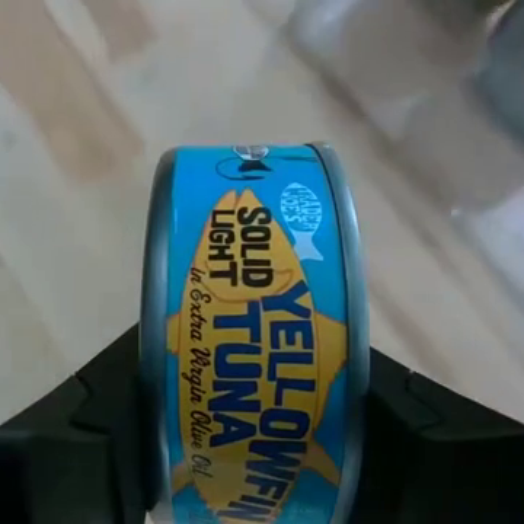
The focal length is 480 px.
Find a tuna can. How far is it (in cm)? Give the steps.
Position in the image: (255, 342)
Opposite edges: (141, 334), (367, 334)
Apparent span = 367 − 141 = 226 px
True span ≈ 3.4 cm
Depth = focal length × true span / apparent span = 480 × 3.4 / 226 = 7.2 cm
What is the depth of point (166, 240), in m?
0.07
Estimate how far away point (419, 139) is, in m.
0.25
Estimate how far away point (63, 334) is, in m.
0.21
